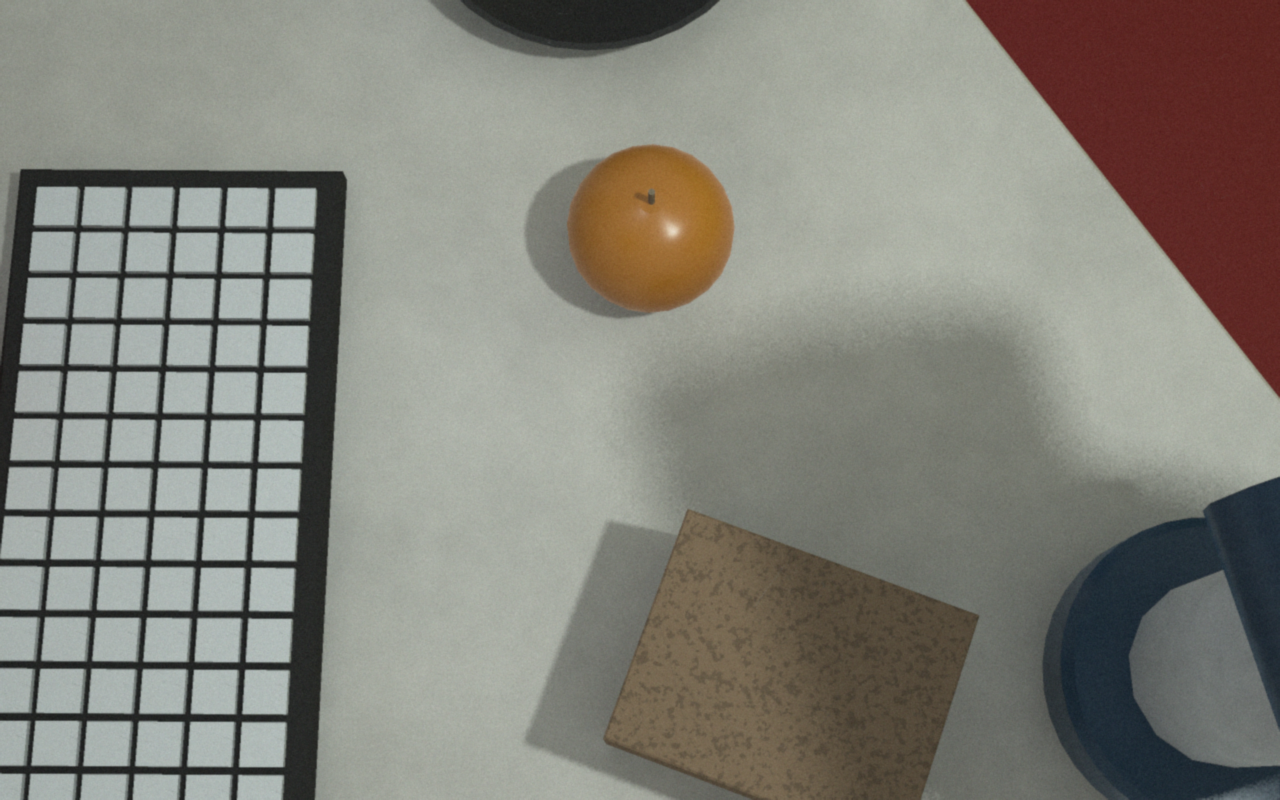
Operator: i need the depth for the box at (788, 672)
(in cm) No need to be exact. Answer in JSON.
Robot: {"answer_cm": 56}
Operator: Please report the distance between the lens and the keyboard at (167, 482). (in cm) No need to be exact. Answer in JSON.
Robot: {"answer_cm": 62}
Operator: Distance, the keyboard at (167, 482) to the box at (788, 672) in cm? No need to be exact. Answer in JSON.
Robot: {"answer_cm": 25}
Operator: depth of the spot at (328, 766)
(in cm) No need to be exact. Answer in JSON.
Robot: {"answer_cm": 61}
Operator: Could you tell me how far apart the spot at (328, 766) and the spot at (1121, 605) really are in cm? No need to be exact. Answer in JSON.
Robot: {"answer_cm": 30}
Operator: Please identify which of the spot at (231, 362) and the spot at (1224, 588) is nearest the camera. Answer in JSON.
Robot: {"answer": "spot at (1224, 588)"}
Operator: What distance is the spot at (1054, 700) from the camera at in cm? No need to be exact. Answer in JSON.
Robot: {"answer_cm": 60}
